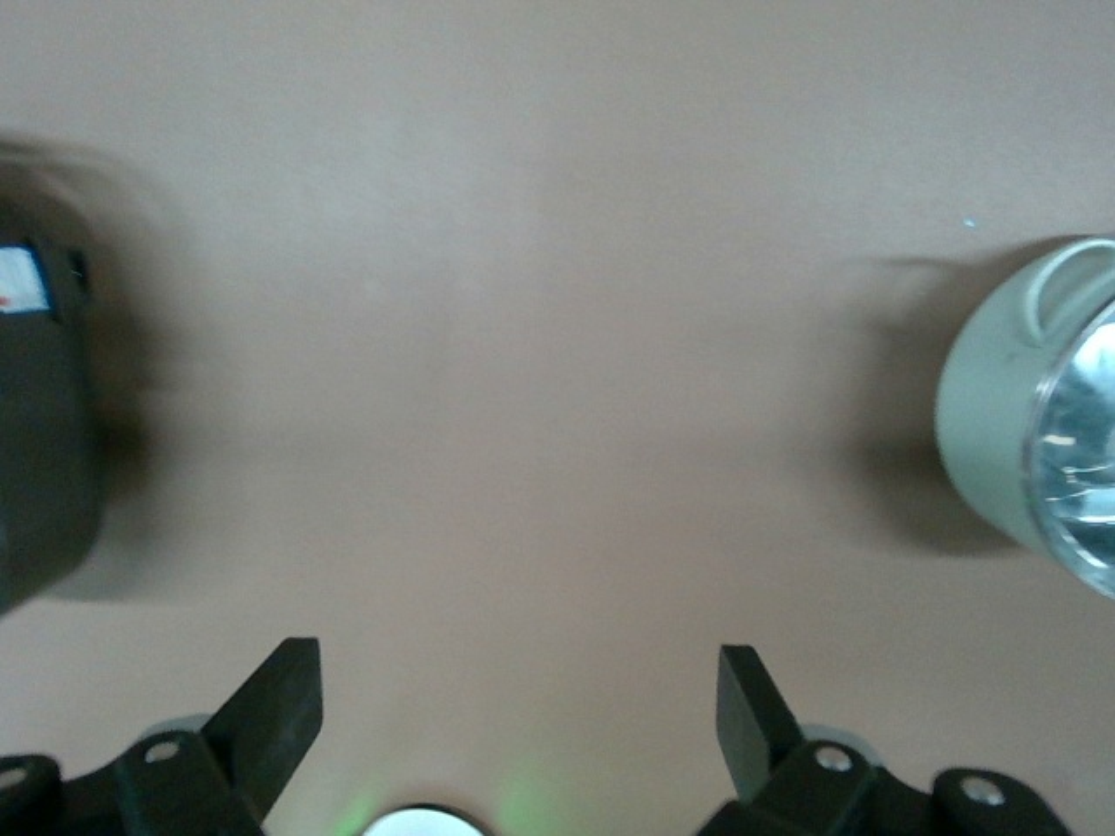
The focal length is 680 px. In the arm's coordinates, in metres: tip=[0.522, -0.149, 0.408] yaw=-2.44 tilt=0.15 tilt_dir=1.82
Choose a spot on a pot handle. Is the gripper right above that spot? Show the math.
Pot handle: pixel (1042, 303)
Where the gripper would land: (582, 391)
Gap right in the picture ≈ 0.301 m
Gap up in the picture ≈ 0.073 m
Picture right, in the arm's axes = (cos(yaw), sin(yaw)) = (cos(-2.44), sin(-2.44)) = (-0.764, -0.645)
Picture up, in the arm's axes = (-sin(yaw), cos(yaw)) = (0.645, -0.764)
Move = gap right × picture right + gap up × picture up = 0.301 × (-0.764, -0.645) + 0.073 × (0.645, -0.764) = (-0.183, -0.250) m
Target = tip + move = (0.522, -0.149) + (-0.183, -0.250) = (0.339, -0.399) m
Distance to move = √((-0.183)² + (-0.250)²) = 0.310 m
Lined up (within 0.02 m)? 0.310 ≥ 0.02, so no
